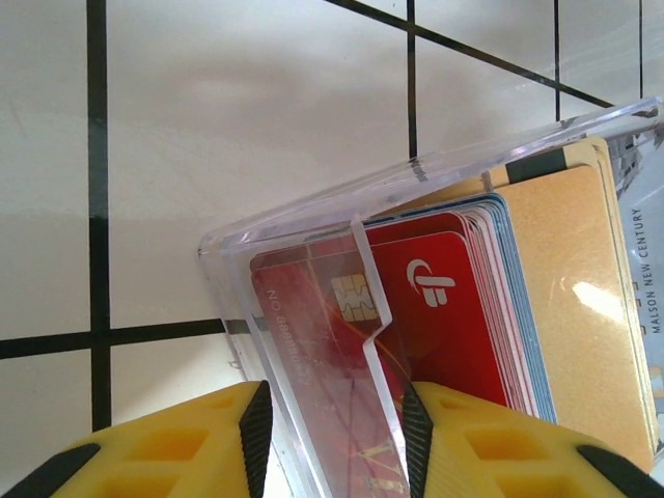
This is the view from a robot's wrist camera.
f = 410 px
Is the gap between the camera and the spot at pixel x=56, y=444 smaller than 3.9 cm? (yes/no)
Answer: no
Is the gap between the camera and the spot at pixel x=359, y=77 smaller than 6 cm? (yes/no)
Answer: no
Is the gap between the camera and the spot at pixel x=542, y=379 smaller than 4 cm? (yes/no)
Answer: no
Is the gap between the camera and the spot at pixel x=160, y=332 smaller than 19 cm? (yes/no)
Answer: yes
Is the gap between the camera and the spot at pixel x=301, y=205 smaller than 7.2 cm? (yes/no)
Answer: no
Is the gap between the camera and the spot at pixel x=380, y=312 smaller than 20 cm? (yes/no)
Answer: yes
